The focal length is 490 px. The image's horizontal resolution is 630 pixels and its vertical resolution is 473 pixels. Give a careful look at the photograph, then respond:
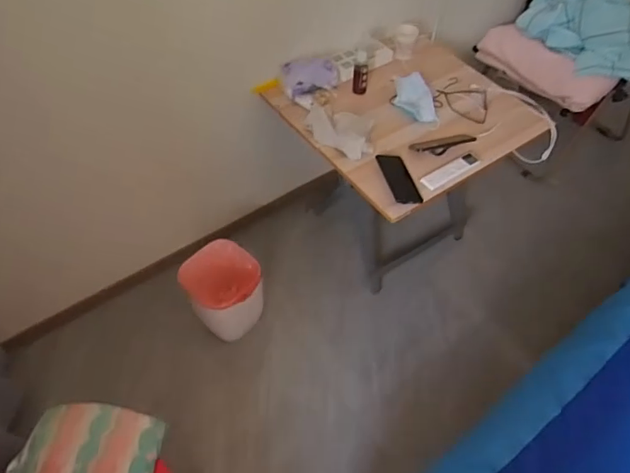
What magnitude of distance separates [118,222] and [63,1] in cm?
62.3

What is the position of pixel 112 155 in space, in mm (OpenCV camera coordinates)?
(-612, -244, 1509)

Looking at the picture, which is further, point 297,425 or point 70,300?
point 70,300

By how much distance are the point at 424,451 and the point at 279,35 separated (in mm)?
1349

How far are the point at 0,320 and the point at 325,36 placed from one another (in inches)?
51.67

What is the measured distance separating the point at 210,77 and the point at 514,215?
3.787ft

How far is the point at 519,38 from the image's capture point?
5.961ft

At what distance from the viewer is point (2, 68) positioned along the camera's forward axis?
1.276 metres

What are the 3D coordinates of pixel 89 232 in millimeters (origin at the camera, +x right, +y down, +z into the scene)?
(-698, -12, 1539)

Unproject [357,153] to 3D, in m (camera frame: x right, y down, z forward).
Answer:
(0.111, -0.213, 1.261)

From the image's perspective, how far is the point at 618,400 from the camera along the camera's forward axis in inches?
34.36

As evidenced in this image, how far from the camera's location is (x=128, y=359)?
56.14 inches

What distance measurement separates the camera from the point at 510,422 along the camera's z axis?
0.902 meters

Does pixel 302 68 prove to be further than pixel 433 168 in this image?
Yes

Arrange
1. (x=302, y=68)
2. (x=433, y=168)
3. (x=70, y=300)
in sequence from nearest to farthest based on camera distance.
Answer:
(x=433, y=168) → (x=302, y=68) → (x=70, y=300)

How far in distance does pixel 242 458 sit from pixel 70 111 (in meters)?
1.087

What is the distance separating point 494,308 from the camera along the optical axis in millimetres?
1792

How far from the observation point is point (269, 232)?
1681 mm

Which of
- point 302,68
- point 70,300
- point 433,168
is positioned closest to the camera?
point 433,168

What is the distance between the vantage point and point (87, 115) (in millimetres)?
1441

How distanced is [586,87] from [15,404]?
6.711ft

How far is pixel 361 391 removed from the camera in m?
1.487
